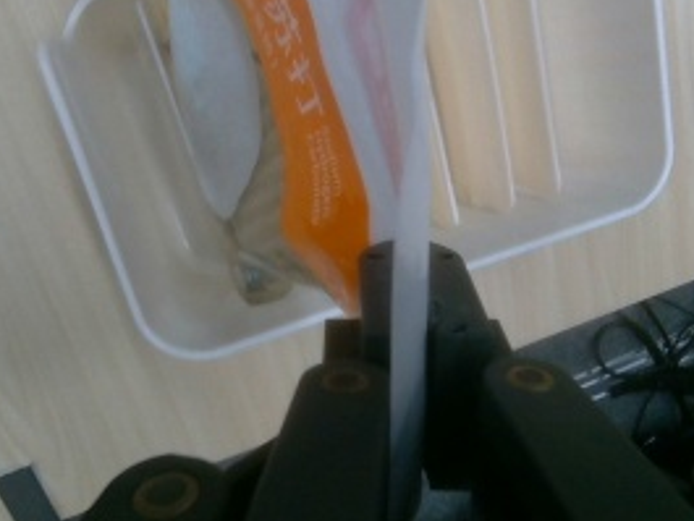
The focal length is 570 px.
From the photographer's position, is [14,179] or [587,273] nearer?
[14,179]

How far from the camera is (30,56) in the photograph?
0.844 feet

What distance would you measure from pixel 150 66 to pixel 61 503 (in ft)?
0.796

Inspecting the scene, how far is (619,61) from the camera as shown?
0.248m

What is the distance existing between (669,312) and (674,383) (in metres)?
0.117

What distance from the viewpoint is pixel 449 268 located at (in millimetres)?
102

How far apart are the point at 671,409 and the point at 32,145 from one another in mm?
1087

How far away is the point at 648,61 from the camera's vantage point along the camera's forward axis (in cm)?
23.5

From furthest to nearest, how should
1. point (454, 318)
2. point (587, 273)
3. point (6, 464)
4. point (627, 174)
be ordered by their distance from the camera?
point (587, 273) > point (6, 464) > point (627, 174) > point (454, 318)

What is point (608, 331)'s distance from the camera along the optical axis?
37.03 inches

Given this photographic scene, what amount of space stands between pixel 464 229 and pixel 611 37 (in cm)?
10.6

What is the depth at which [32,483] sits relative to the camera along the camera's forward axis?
0.311 m

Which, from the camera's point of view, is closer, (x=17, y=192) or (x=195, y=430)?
(x=17, y=192)

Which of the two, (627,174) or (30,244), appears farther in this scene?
(30,244)

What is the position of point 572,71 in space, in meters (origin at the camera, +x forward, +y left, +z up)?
(0.272, -0.109, 0.092)

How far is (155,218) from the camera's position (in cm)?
28.9

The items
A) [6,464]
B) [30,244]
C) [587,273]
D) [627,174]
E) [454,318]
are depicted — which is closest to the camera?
[454,318]

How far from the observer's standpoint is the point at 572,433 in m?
0.062

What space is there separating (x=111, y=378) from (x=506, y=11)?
11.02 inches

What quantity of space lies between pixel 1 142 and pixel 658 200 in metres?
0.369

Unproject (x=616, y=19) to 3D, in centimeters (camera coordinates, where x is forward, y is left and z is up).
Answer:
(24.2, -11.7, 10.5)

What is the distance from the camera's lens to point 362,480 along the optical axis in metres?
0.057

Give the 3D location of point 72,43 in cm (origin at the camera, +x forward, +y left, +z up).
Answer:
(21.8, 10.6, 8.4)
